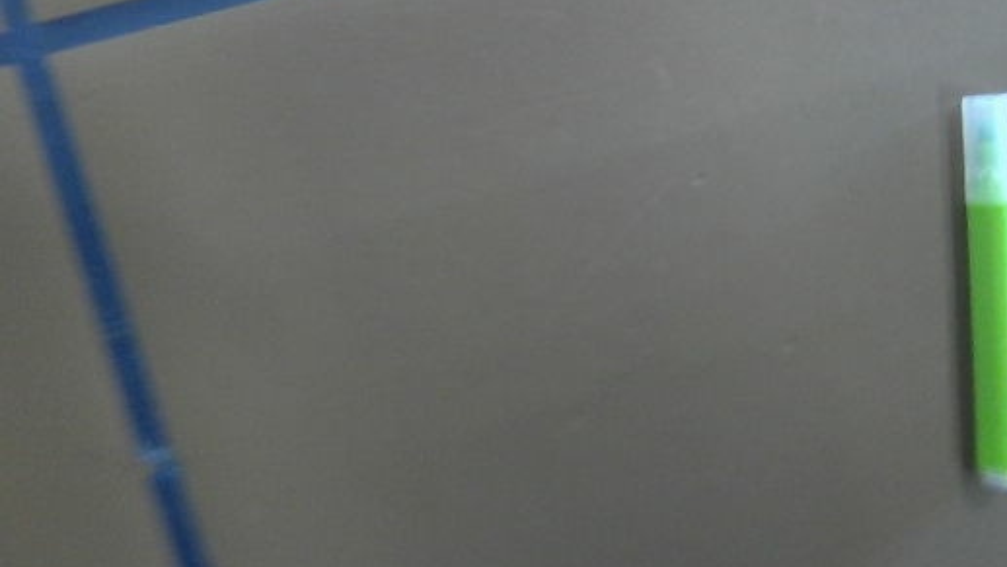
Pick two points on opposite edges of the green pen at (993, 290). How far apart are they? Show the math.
Actual span ≈ 13.3 cm
Opposite edges: (987, 96), (1001, 489)
Apparent span = sqrt((1001 - 987)^2 + (489 - 96)^2) = 393 px
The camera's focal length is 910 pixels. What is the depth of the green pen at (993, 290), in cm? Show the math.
Depth = focal length * actual span / apparent span = 910 * 13.3 / 393 = 30.8 cm
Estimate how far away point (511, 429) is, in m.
0.280
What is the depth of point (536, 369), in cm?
27.9
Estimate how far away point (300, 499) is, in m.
0.274
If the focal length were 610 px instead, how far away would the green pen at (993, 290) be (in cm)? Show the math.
Depth = focal length * actual span / apparent span = 610 * 13.3 / 393 = 20.6 cm
